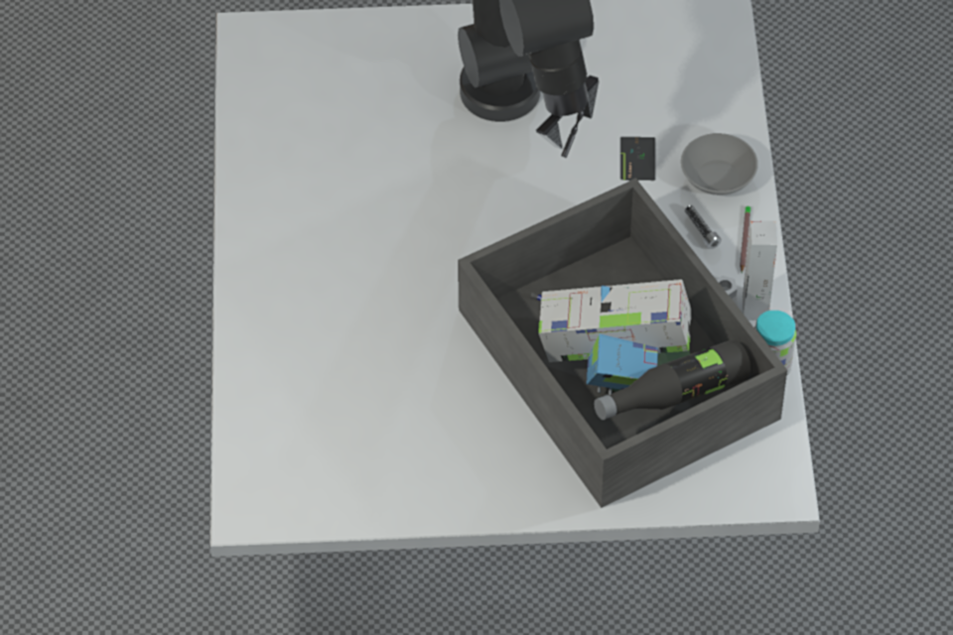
**Question:** From the camera, how far is the card @ (x=637, y=158)? Answer in a sentence.
**Answer:** Looking through the camera, the card @ (x=637, y=158) is about 4.60 m away.

**Question:** What's the additional depth of the spot at (x=17, y=250) compared with the bolt @ (x=703, y=228)? Answer in a sentence.
**Answer:** The additional distance from the camera to the spot at (x=17, y=250), beyond the bolt @ (x=703, y=228), is 1.07 m.

**Question:** depth of the spot at (x=645, y=369)
Answer in a sentence.
**Answer:** The distance between the lens and the spot at (x=645, y=369) is 4.26 m.

**Question:** What's the depth to the spot at (x=467, y=47)? Answer in a sentence.
**Answer:** The estimated depth of the spot at (x=467, y=47) from the camera is 4.58 m.

**Question:** i need the depth for the box @ (x=759, y=268)
Answer in a sentence.
**Answer:** In camera coordinates, the box @ (x=759, y=268) has a depth of 4.31 m.

**Question:** Camera-to-pencil @ (x=745, y=238) range? Answer in a sentence.
**Answer:** Relative to the camera, the pencil @ (x=745, y=238) sits at a depth of 4.50 m.

